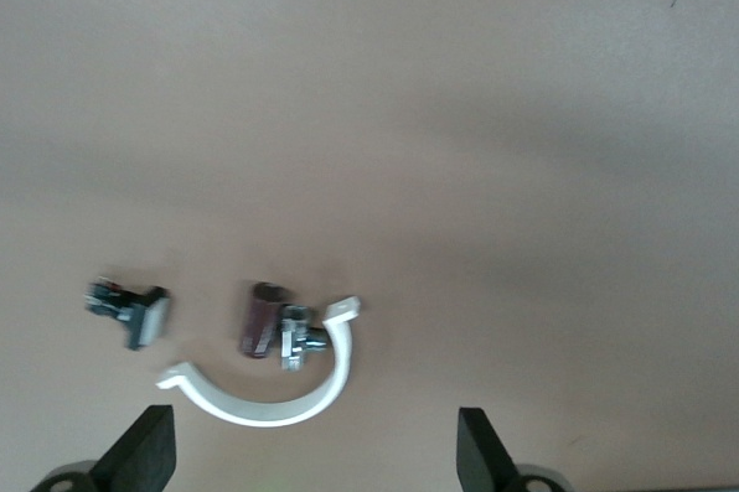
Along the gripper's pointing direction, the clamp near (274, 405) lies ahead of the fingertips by 290mm.
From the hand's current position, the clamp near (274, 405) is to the left.
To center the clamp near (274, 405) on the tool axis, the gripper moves 59mm left and 112mm down.
